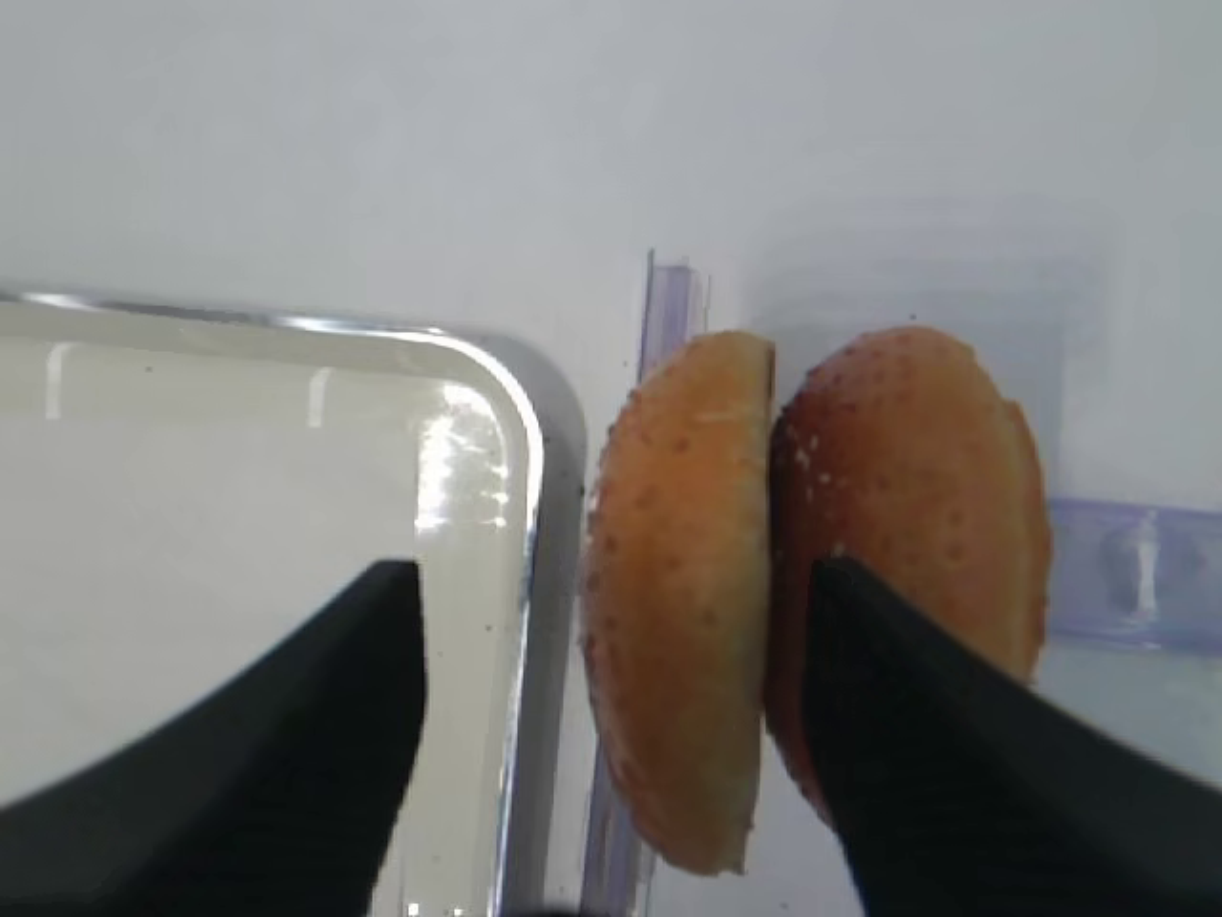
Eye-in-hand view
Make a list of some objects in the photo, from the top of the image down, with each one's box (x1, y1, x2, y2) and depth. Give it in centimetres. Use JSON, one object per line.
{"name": "clear plastic strip", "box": [580, 252, 708, 917], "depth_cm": 23.8}
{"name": "white metal tray", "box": [0, 292, 542, 917], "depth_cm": 24.5}
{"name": "clear plastic strip", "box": [1048, 499, 1222, 655], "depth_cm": 22.7}

